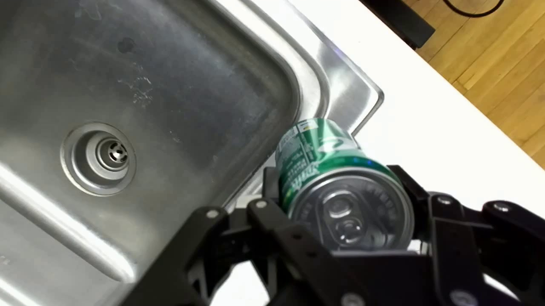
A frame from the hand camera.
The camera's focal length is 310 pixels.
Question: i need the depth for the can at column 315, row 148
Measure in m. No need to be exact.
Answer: I'd estimate 0.17 meters.

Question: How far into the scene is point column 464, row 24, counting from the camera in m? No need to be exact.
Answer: Point column 464, row 24 sits about 1.03 meters away.

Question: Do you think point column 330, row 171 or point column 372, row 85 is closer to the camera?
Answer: point column 330, row 171

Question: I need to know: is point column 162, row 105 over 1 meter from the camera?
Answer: no

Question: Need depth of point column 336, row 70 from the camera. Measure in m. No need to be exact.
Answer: It's roughly 0.29 meters from the lens.

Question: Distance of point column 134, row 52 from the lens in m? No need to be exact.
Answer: Approximately 0.42 meters.

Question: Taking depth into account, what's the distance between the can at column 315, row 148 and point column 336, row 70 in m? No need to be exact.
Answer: Somewhere around 0.15 meters.

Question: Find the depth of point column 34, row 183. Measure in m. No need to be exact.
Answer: The depth is 0.48 meters.

